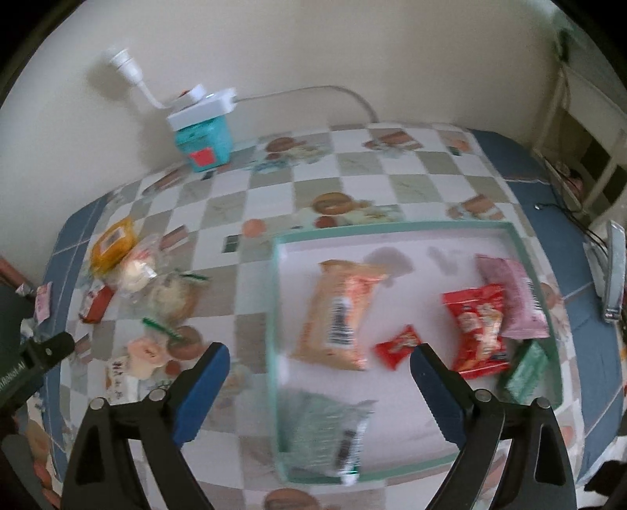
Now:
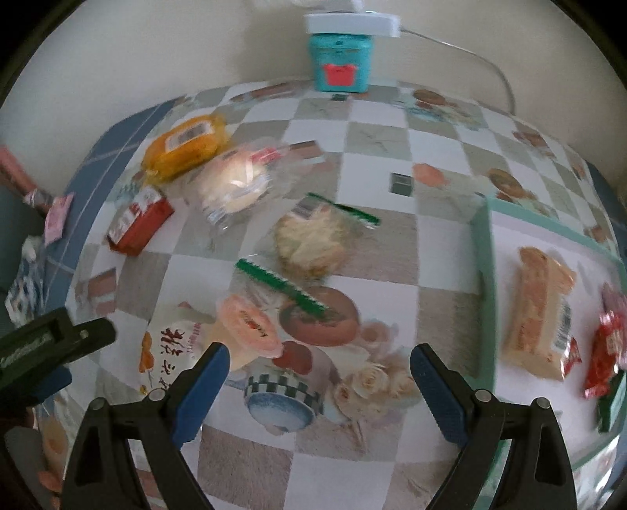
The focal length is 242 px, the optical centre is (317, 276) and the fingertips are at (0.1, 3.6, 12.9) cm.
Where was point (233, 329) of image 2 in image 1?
[135, 354]
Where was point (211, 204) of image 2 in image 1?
[123, 289]
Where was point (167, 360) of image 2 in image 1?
[116, 379]
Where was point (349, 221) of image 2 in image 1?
[188, 284]
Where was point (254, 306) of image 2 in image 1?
[153, 342]
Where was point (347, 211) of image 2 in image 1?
[188, 277]
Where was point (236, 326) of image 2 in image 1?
[137, 352]
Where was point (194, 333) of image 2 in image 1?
[127, 361]
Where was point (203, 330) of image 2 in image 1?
[131, 359]
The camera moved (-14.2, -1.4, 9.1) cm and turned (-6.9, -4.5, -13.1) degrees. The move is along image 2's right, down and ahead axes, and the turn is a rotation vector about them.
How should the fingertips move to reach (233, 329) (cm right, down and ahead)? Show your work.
Match in image 1: (135, 354)
Lens distortion: too large to triangulate
Depth by eye ≈ 12.0 cm
Right of the camera ≈ -4.5 cm
Down from the camera ≈ 2.8 cm
From the fingertips = (right, down, depth) − fingertips = (-4.5, 2.8, 12.0) − (0.1, 3.6, 12.9) = (-4.6, -0.8, -0.9) cm
Between the fingers? maybe
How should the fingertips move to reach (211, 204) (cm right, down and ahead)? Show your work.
Match in image 1: (123, 289)
Lens distortion: too large to triangulate
Depth by eye ≈ 15.3 cm
Right of the camera ≈ -7.5 cm
Down from the camera ≈ -5.1 cm
From the fingertips = (right, down, depth) − fingertips = (-7.5, -5.1, 15.3) − (0.1, 3.6, 12.9) = (-7.6, -8.7, 2.4) cm
Between the fingers? no
